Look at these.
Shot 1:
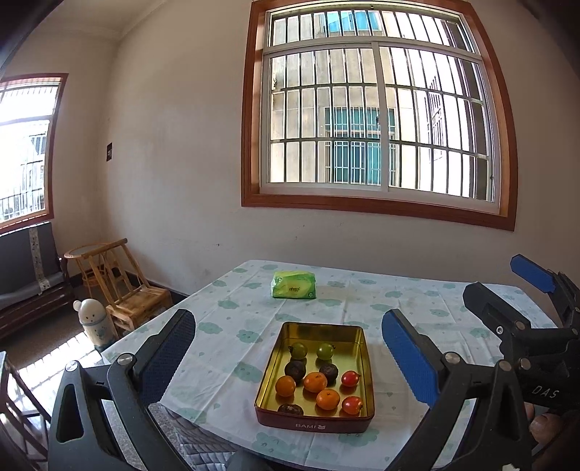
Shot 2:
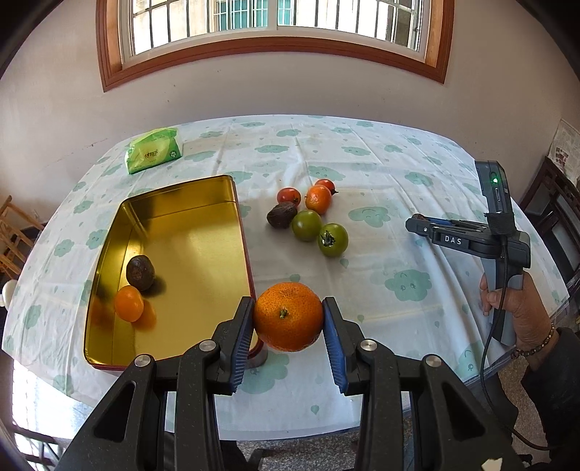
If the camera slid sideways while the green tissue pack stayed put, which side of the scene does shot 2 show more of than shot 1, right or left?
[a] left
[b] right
[b]
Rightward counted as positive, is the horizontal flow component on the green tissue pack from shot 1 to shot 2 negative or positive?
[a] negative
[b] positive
[a]
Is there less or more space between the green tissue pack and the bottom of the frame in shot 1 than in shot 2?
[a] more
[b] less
[b]
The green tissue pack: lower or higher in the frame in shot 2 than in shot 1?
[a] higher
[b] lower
[a]
